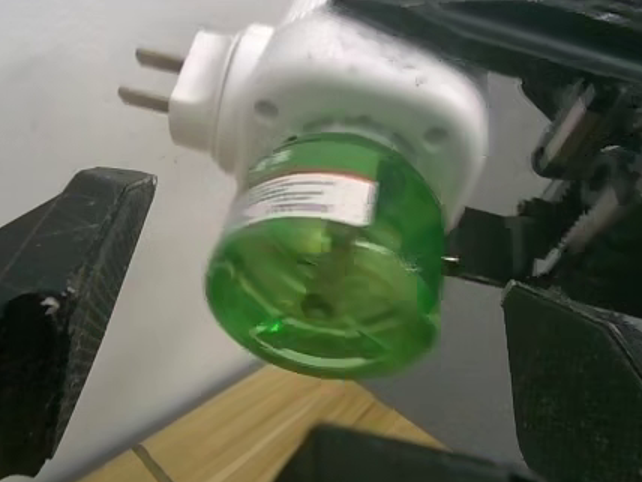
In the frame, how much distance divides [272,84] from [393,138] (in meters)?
0.026

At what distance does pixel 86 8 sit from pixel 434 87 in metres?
0.213

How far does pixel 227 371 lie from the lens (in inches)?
19.50

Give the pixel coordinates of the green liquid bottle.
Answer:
[327, 242]

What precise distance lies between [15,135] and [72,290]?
22.4cm

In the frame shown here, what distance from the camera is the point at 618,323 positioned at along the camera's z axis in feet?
0.288

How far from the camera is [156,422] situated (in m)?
0.439

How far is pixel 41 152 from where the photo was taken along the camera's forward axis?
26.7cm

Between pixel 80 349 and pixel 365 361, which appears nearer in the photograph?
pixel 80 349

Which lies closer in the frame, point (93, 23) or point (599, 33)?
point (599, 33)

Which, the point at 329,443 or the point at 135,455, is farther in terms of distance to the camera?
the point at 135,455

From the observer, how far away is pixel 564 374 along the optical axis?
0.295ft

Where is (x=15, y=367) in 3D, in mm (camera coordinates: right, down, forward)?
(-34, 14, 65)

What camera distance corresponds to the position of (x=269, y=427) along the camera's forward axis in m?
0.476

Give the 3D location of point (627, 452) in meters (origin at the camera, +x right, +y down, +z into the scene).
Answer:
(0.039, 0.027, 0.076)

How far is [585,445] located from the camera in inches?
3.24

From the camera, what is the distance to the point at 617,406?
0.259ft
